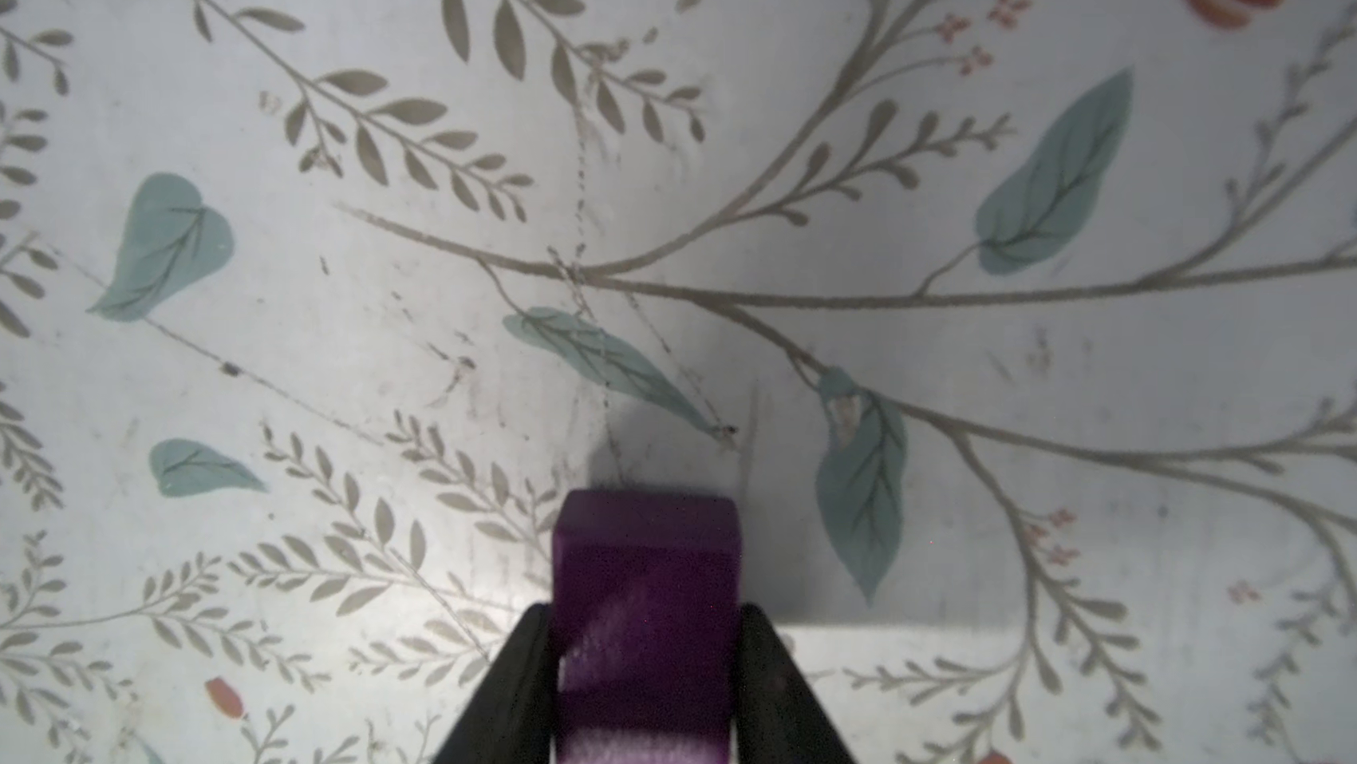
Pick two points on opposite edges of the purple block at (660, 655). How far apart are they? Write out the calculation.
Real size: about 2.7 cm
Opposite edges: (560, 654), (733, 656)
Size in pixels = sqrt((733 - 560)^2 + (656 - 654)^2) = 173 px
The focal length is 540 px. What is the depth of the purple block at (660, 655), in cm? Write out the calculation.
Distance = focal length * real size / size in pixels = 540 * 2.7 / 173 = 8.4 cm
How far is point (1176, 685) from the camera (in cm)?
9.5
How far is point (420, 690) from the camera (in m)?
0.109
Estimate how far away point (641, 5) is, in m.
0.082
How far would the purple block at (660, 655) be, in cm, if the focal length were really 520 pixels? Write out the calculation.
Distance = focal length * real size / size in pixels = 520 * 2.7 / 173 = 8.1 cm
